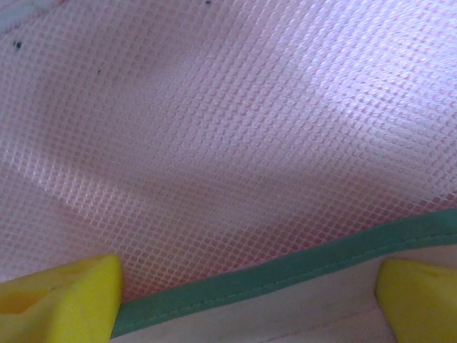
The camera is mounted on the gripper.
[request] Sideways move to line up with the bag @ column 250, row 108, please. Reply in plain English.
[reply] Maybe 0.001 meters to the left.
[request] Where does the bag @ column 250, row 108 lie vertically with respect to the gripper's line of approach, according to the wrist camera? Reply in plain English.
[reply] Target offset 0.046 meters up.
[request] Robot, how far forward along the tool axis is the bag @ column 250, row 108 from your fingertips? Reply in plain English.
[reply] 0.014 meters in the pointing direction.
